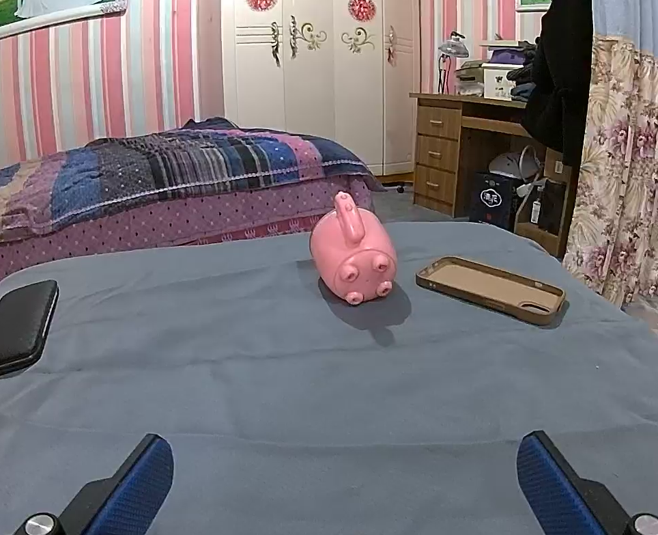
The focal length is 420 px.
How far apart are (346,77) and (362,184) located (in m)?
1.724

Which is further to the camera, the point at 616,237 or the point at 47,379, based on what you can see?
the point at 616,237

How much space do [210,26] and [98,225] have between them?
84.68 inches

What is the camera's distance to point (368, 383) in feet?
0.923

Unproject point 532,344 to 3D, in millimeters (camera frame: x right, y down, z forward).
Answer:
(167, 60, 315)

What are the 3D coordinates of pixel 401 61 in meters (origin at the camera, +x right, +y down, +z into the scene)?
(0.536, -1.590, 2.936)

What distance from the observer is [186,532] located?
0.171 metres

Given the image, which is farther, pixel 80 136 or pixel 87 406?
pixel 80 136

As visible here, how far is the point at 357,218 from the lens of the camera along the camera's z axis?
358 mm

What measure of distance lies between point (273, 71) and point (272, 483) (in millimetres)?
2699

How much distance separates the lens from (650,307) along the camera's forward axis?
4.595 feet

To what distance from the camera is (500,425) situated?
236mm

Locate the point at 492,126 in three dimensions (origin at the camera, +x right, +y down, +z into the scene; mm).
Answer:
(861, -778, 2061)

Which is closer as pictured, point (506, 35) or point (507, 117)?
point (507, 117)

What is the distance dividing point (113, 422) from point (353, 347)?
18.7 centimetres

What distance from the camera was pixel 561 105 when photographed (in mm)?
1503

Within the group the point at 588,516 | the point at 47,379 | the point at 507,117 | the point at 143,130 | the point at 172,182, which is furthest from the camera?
the point at 143,130

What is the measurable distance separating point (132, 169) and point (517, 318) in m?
1.130

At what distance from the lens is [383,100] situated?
116.70 inches

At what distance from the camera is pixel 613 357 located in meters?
0.294

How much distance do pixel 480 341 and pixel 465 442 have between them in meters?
0.116

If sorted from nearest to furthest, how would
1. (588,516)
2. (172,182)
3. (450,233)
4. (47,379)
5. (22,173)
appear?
(588,516) < (47,379) < (450,233) < (172,182) < (22,173)

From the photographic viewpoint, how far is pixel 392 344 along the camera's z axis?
0.325 m
